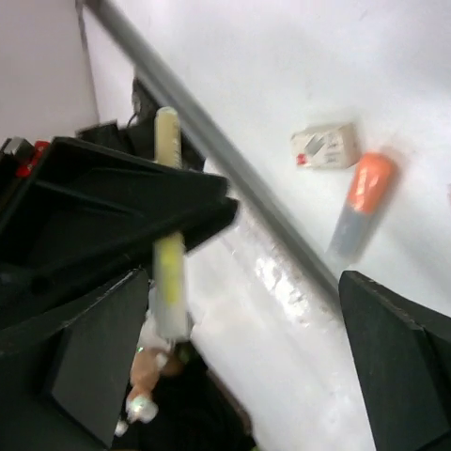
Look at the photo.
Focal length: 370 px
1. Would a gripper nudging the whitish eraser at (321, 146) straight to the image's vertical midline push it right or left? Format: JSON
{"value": "left"}
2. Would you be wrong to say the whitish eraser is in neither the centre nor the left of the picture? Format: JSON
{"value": "no"}
